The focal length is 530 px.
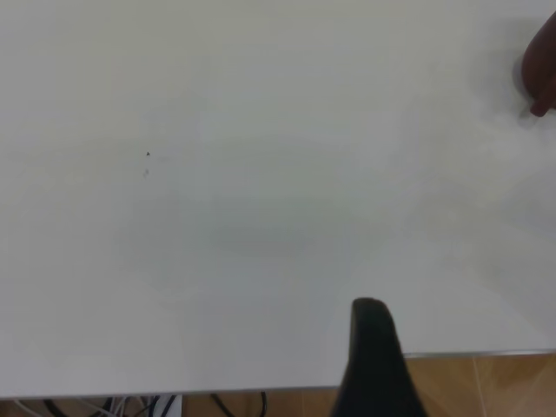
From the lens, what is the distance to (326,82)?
0.573 meters

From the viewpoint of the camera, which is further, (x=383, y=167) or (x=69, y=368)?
(x=383, y=167)

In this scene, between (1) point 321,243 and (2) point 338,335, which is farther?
(1) point 321,243

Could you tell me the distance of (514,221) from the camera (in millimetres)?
513

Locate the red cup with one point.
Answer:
(544, 65)

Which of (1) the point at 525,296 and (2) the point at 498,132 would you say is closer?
(1) the point at 525,296

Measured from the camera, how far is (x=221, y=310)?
48.3 centimetres

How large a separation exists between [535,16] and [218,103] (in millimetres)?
370

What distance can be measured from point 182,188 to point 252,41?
19.1cm

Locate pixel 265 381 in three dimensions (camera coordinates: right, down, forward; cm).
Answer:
(-1.6, 14.4, 46.1)

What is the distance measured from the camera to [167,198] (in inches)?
20.64

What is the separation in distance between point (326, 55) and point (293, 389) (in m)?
0.352

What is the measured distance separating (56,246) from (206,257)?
0.465 ft

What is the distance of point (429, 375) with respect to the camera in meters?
1.357

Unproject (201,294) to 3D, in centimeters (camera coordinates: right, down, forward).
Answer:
(-7.5, 7.3, 48.9)

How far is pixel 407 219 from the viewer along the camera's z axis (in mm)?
514

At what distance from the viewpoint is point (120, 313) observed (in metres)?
0.483

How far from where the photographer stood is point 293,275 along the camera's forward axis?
1.623 feet
